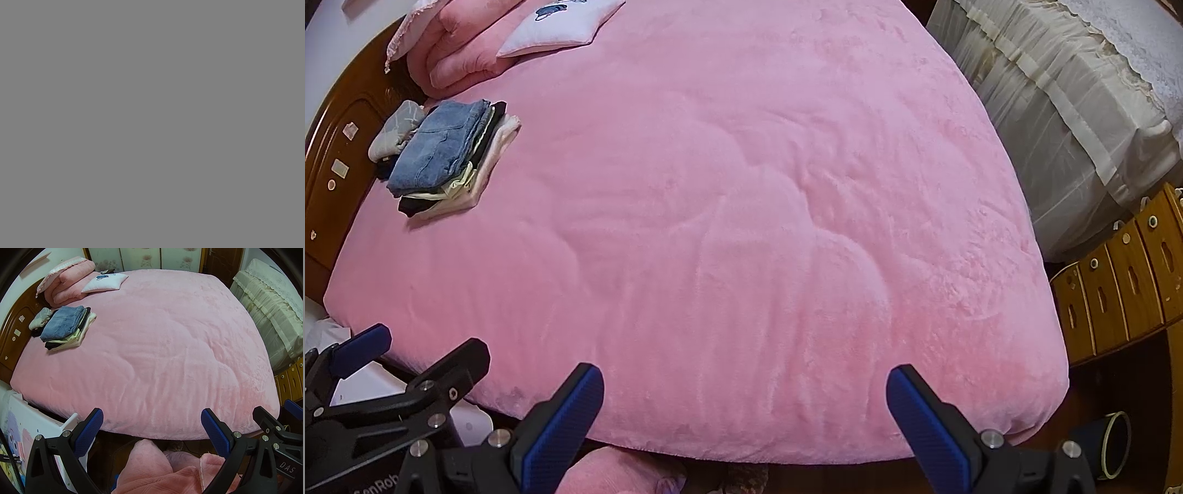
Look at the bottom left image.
[request] Is the pink bed near (161,346) more in the foreground than the white pillow near (106,281)? Write 1 for yes and 0 for no.
[reply] 1
[request] Is the spot at (175,289) more in the foreground than the spot at (213,310)? Write 1 for yes and 0 for no.
[reply] 0
[request] Is the spot at (237,393) more in the foreground than the spot at (239,324)? Write 1 for yes and 0 for no.
[reply] 1
[request] Is the spot at (101,369) more in the foreground than the spot at (128,310)? Write 1 for yes and 0 for no.
[reply] 1
[request] Estimate depth: the spot at (197,381).
[reply] 42.9 centimetres.
